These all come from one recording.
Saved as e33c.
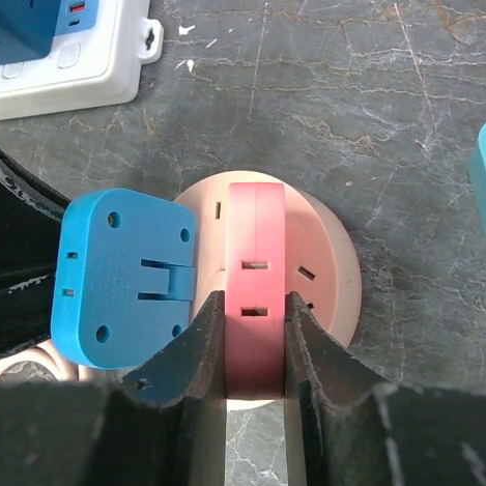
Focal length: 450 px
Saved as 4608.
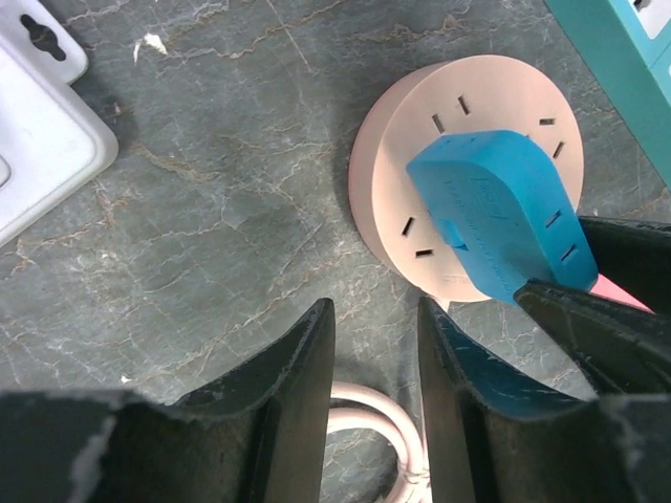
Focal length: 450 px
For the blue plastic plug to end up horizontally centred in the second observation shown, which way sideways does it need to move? left
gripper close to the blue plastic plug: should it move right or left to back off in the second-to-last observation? right
